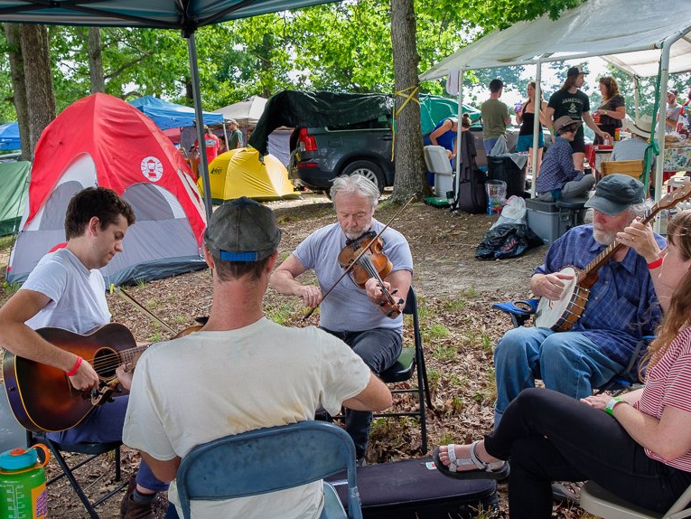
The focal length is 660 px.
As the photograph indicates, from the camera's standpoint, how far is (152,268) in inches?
280

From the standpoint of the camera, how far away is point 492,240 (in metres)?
7.19

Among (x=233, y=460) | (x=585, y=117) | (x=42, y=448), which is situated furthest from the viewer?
(x=585, y=117)

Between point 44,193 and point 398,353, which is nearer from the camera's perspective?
point 398,353

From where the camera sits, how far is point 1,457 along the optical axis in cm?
172

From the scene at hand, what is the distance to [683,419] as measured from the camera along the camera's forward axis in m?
1.90

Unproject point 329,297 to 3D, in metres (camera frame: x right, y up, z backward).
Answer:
(-0.09, -0.19, -3.35)

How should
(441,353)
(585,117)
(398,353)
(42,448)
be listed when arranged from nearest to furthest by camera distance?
1. (42,448)
2. (398,353)
3. (441,353)
4. (585,117)

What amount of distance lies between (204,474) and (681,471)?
141 cm

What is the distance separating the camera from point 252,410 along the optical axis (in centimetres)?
163

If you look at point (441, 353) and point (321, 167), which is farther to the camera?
point (321, 167)

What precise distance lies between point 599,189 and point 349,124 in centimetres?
830

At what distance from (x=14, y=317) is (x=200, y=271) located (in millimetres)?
5069

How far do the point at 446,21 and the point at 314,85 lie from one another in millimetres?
5416

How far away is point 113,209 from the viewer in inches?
107

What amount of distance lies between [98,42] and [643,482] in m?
14.6

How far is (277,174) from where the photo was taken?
1334 cm

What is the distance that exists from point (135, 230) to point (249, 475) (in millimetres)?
5955

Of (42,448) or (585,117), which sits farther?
(585,117)

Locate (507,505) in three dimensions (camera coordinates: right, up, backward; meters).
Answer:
(0.69, -1.07, -2.94)

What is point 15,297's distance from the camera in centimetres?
238

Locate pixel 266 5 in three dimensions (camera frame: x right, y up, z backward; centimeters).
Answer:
(-50, 160, -408)

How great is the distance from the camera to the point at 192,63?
4052 millimetres
